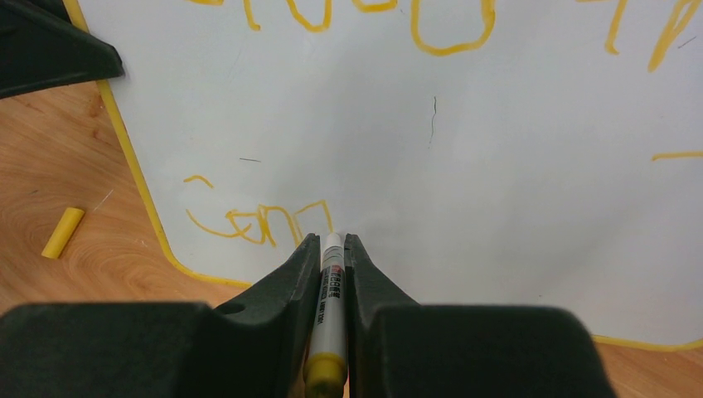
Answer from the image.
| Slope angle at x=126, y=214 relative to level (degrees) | 0 |
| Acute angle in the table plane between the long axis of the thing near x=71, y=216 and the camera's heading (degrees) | 24 |
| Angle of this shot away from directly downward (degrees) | 17 |
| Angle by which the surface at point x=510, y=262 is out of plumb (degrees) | 35 |
